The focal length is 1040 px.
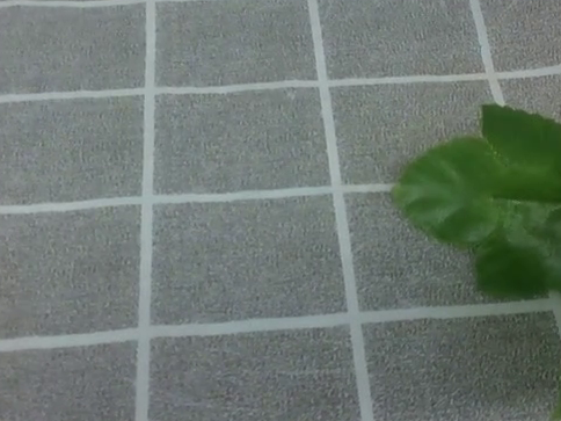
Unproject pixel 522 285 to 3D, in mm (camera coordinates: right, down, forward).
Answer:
(58, 18, 248)

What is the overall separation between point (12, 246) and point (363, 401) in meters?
0.10

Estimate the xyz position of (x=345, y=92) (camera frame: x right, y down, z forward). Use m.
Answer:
(0.019, -0.034, 0.297)

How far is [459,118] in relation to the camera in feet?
0.95

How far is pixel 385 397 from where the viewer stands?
0.765 ft

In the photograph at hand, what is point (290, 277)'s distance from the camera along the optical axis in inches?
10.03

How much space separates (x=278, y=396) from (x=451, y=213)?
0.06m

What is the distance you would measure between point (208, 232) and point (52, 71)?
7.6 centimetres

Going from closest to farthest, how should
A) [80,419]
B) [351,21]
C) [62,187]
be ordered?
[80,419] < [62,187] < [351,21]

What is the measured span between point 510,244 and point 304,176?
0.06 meters

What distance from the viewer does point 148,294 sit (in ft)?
0.83

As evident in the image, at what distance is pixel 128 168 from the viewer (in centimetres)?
27.9

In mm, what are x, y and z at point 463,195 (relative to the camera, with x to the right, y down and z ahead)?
(44, -4, 251)

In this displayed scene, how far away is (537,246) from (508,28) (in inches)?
3.77

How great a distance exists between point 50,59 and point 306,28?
76 millimetres

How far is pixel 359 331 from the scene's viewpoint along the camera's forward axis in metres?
0.24

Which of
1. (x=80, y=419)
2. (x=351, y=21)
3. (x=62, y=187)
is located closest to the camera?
(x=80, y=419)

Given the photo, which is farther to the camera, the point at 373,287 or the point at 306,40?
the point at 306,40

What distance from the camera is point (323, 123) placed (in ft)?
0.95

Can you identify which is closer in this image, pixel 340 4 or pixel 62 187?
pixel 62 187

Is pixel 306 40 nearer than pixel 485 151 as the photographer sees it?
No

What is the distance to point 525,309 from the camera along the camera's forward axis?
24.7cm

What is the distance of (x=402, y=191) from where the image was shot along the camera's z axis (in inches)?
10.24
